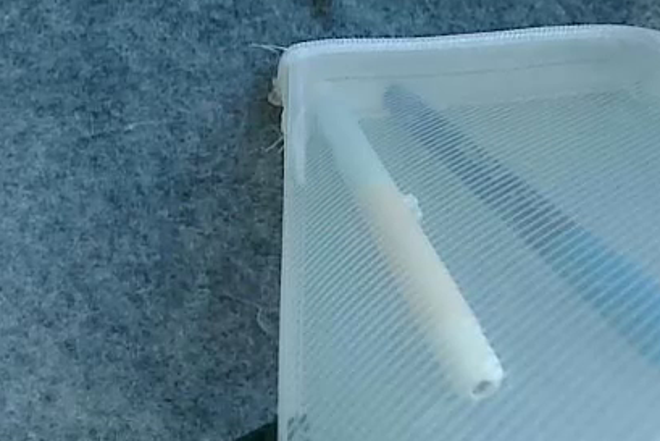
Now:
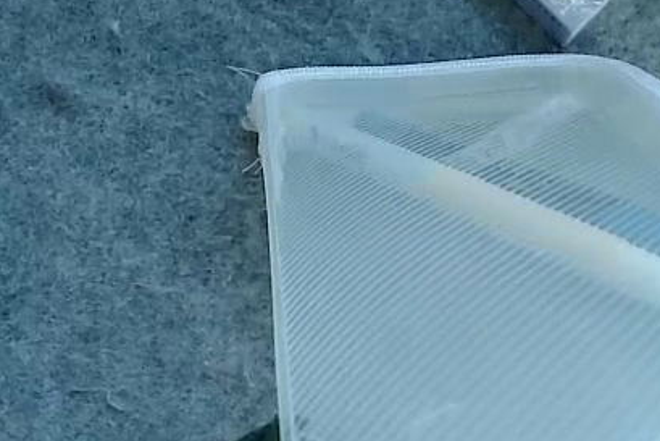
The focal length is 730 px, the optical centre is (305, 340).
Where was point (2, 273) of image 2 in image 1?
[197, 156]
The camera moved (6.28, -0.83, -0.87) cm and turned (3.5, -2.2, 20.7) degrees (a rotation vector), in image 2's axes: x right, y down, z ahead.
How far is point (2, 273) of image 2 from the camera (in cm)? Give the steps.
In image 1: (197, 156)
Lens distortion: small
Without the rotation = (197, 156) rotated by (-3.5, 2.2, -20.7) degrees = (177, 247)
Disparity in x = 177 - 2 = 175 px
Pixels from centre = 177 - 305 = -128 px
Depth = (focal length * move right - pixels from centre * move ahead) / disparity = (730 * 6.28 - (-128) * (-0.87)) / 175 = (4584.4 - 111.36) / 175 = 4473.04 / 175 = 25.6 cm
